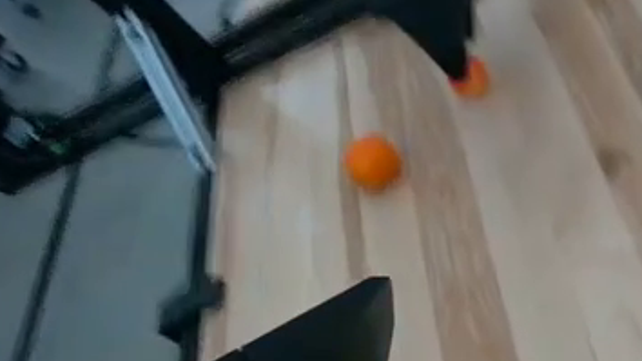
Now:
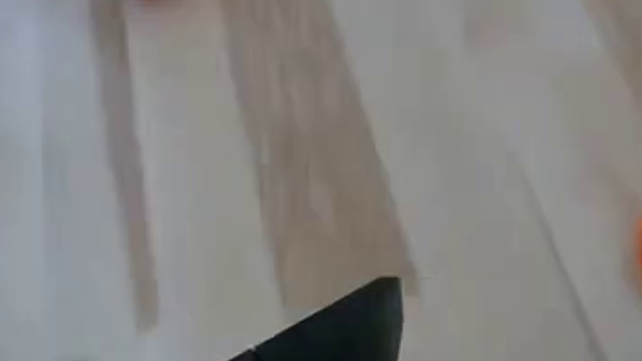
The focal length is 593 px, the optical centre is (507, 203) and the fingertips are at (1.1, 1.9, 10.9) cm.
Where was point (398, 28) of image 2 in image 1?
[517, 224]
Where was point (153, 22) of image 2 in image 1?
[376, 210]
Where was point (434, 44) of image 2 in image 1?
[537, 236]
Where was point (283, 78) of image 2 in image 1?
[450, 248]
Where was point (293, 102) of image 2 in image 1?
[455, 264]
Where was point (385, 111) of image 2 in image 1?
[508, 275]
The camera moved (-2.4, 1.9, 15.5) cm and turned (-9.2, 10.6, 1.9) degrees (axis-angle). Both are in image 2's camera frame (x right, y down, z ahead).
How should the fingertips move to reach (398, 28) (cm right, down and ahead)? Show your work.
Match in image 1: (517, 224)
Lens distortion: small
With the camera's turn undone = (517, 224) rotated by (9.2, -10.6, -1.9) degrees = (405, 129)
Disparity in y = 129 - 28 = 101 px
Pixels from centre = 129 - 203 = -74 px
Depth = (focal length * move down - pixels from centre * move ahead) / disparity = (593 * 1.9 - (-74) * 15.5) / 101 = (1126.7 - (-1147)) / 101 = 2273.7 / 101 = 22.5 cm
Right of the camera = (x - centre x) * depth / focal length = (398 - 507) * 22.5 / 593 = -4.1 cm
Down from the camera = (y - centre y) * depth / focal length = (28 - 203) * 22.5 / 593 = -6.6 cm
From the fingertips = (right, down, depth) - fingertips = (-4.1, -6.6, 22.5) - (1.1, 1.9, 10.9) = (-5.2, -8.5, 11.6) cm
If I closed now, would that point be between the fingertips? no
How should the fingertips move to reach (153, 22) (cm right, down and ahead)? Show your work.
Match in image 1: (376, 210)
Lens distortion: small
With the camera's turn undone = (376, 210) rotated by (9.2, -10.6, -1.9) degrees = (251, 118)
Disparity in x = 251 - 153 = 98 px
Pixels from centre = 251 - 507 = -256 px
Depth = (focal length * move right - pixels from centre * move ahead) / disparity = (593 * (-2.4) - (-256) * 15.5) / 98 = (-1423.2 - (-3968)) / 98 = 2544.8 / 98 = 26.0 cm
Right of the camera ~ -15.7 cm
Down from the camera ~ -8.0 cm
From the fingertips = (right, down, depth) - fingertips = (-15.7, -8.0, 26.0) - (1.1, 1.9, 10.9) = (-16.8, -9.9, 15.1) cm
If I closed now, would that point be between the fingertips? no
